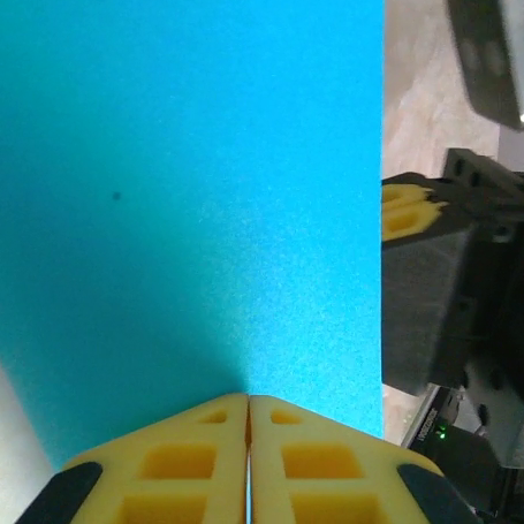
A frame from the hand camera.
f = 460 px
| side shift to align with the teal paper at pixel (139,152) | 0.019 meters left |
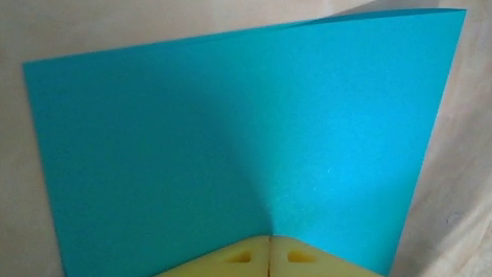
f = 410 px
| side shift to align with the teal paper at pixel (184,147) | 0.014 meters left |
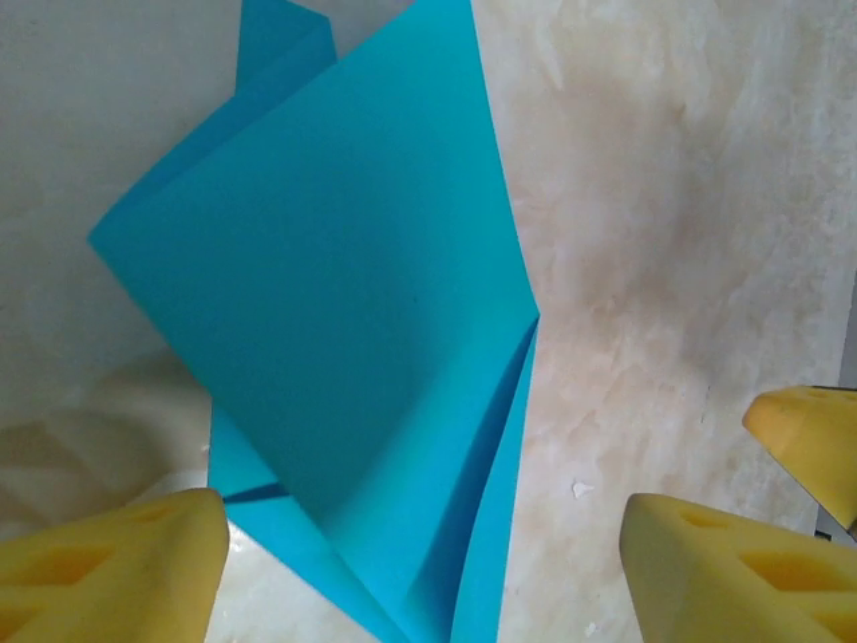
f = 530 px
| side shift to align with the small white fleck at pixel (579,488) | 0.059 meters right |
